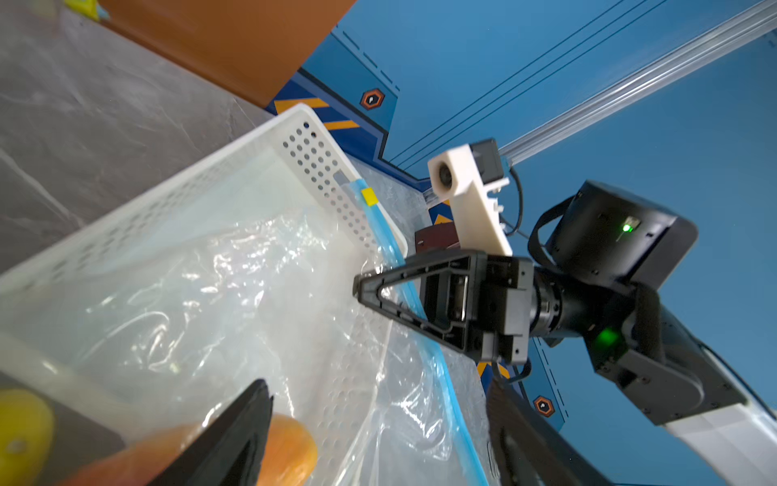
Test item: indicate whether the white perforated basket at pixel (284,167) is located left or right of the gripper.
Left

How far is the white perforated basket at pixel (284,167) in front of your fingers, counting only the gripper's forward direction? (in mm)
342 mm

